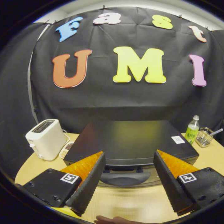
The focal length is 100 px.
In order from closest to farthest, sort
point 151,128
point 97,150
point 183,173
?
point 183,173
point 97,150
point 151,128

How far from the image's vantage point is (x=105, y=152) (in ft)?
0.68

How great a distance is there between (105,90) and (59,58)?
0.47 meters

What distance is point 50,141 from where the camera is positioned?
1.251 ft

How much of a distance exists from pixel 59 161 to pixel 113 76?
60.4 centimetres

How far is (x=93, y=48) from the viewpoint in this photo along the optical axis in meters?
0.54

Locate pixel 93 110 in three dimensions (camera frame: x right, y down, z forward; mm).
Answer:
(-120, -15, 626)

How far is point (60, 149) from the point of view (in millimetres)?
445

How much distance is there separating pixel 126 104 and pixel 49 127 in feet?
1.51

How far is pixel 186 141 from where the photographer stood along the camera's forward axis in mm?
197

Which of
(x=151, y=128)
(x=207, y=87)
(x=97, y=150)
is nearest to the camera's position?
(x=97, y=150)

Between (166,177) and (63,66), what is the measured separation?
777 millimetres

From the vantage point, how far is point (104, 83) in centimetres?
58.6

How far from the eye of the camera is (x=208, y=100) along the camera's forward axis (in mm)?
519

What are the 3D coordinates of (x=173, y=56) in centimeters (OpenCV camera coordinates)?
(41.0, -45.9, 49.7)

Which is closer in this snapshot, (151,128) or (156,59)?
(151,128)

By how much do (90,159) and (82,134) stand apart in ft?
0.60

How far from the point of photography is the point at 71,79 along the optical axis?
0.59m

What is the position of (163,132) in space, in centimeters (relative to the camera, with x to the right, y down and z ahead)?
(15.3, 7.0, 26.8)

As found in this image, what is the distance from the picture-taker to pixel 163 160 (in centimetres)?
9.5

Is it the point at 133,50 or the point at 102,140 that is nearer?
the point at 102,140

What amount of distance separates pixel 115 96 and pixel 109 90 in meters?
0.06

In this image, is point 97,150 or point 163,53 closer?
point 97,150
